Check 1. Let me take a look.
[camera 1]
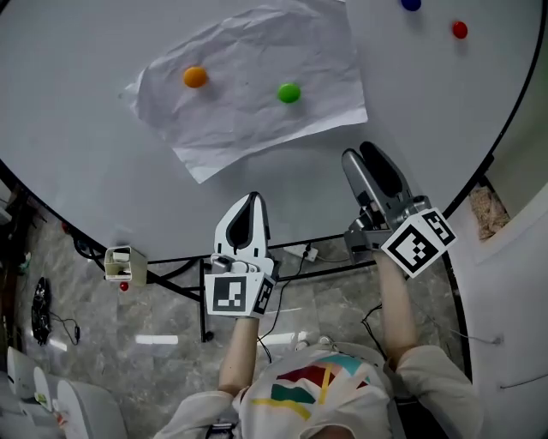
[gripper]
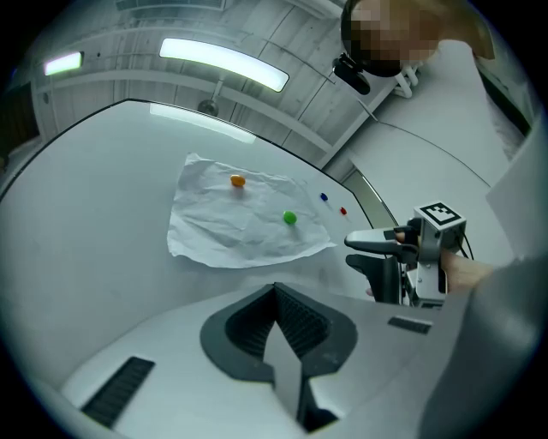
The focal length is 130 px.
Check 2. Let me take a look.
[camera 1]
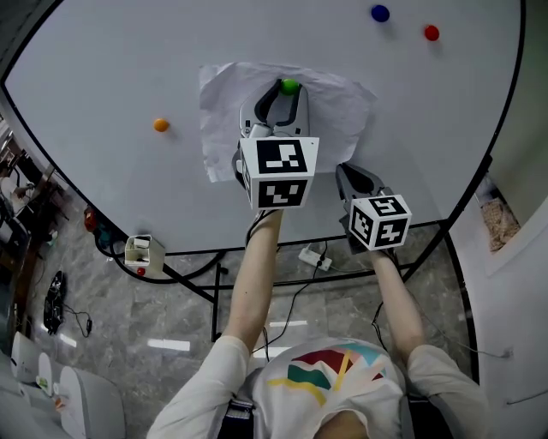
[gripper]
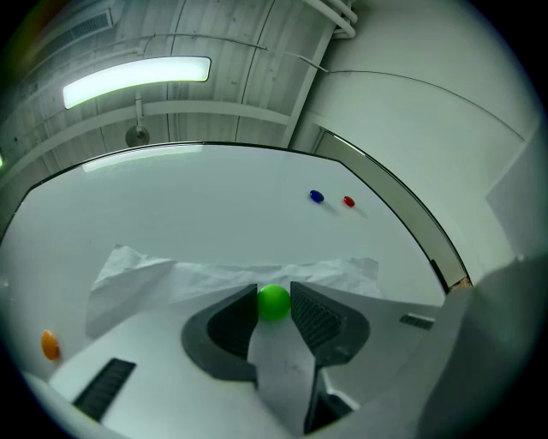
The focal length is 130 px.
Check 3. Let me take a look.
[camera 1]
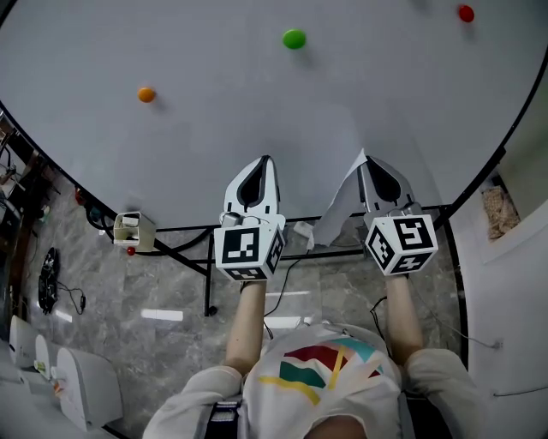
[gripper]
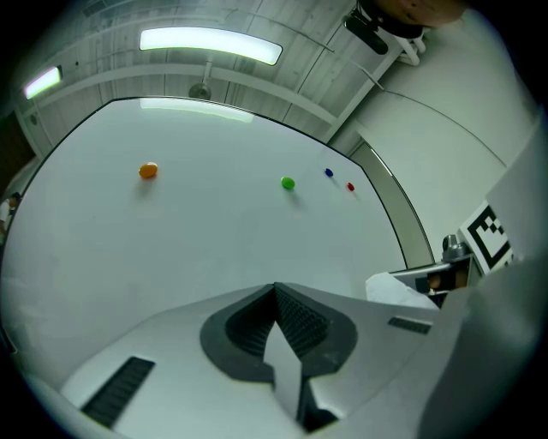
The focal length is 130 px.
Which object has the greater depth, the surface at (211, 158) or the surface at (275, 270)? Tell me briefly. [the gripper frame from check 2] The surface at (211, 158), it's more distant.
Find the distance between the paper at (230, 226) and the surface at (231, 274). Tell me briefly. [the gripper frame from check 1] Somewhere around 0.067 meters.
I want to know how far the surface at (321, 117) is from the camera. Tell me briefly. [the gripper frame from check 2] Roughly 1.162 meters.
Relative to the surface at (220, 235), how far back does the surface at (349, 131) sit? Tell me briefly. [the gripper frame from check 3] Close to 1.171 meters.
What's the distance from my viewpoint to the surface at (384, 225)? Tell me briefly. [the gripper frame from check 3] Looks like 0.409 meters.
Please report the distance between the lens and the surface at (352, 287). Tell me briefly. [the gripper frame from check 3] That's 0.201 meters.
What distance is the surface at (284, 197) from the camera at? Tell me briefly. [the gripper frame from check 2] Maybe 0.218 meters.
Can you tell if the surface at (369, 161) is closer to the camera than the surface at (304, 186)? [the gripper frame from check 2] no
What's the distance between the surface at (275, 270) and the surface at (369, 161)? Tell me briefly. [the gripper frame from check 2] Around 1.439 meters.
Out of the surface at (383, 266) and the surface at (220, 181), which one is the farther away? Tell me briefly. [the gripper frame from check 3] The surface at (383, 266), I'd say.
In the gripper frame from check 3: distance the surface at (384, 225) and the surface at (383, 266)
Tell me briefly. I get 0.208 meters.
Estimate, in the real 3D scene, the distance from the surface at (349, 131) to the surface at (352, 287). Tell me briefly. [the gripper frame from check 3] It's about 1.870 meters.
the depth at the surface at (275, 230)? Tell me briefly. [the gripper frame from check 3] The depth is 0.193 meters.
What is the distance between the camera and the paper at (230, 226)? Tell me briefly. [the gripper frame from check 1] Approximately 0.180 meters.
